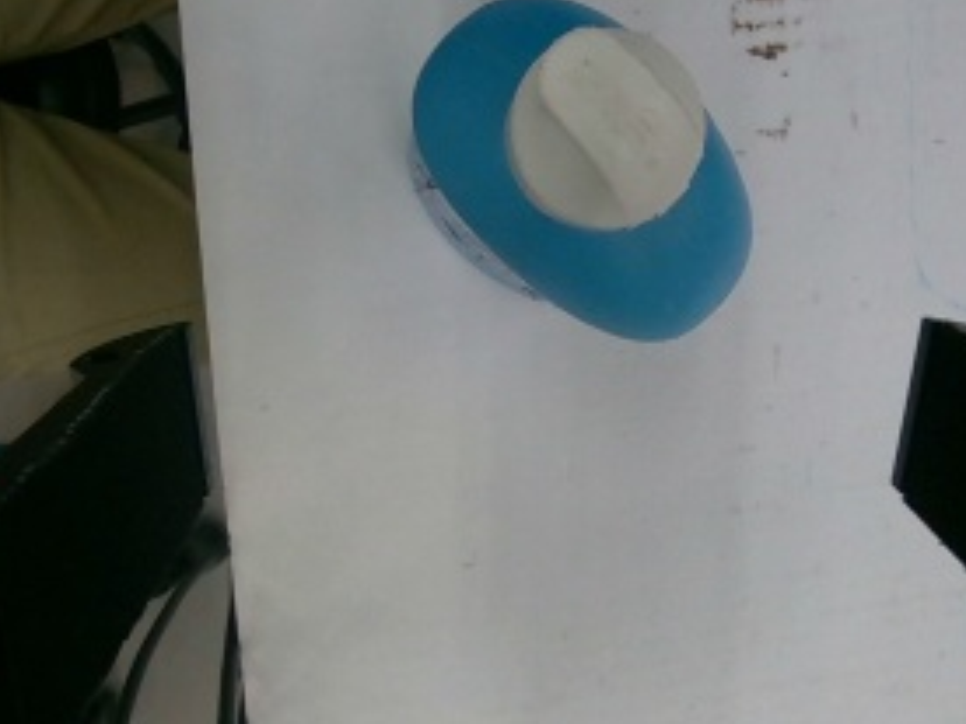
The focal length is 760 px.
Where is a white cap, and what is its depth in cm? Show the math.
Position in the image: (607, 134)
Opposite edges: (607, 29), (607, 229)
Size in pixels = 229 − 29 = 200 px
Actual size ≈ 3.1 cm
Distance from the camera = focal length × actual size ÷ size in pixels = 760 × 3.1 ÷ 200 = 11.8 cm
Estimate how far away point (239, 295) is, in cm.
30.8
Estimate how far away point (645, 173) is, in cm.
11.9
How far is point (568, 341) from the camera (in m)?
0.318
